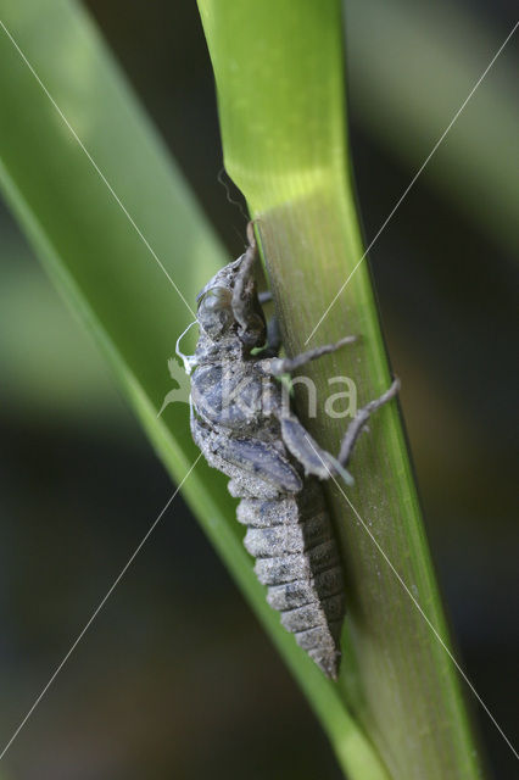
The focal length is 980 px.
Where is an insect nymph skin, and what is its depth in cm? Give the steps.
Location: (269, 456)
Edges: (218, 273), (331, 675)
Apparent span = √((331 - 218)² + (675 - 273)²) = 418 px
Physical span ≈ 2.8 cm
Depth = focal length × physical span / apparent span = 980 × 2.8 / 418 = 6.6 cm
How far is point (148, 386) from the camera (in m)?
0.057
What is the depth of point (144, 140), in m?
0.061
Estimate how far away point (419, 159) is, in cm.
8.5
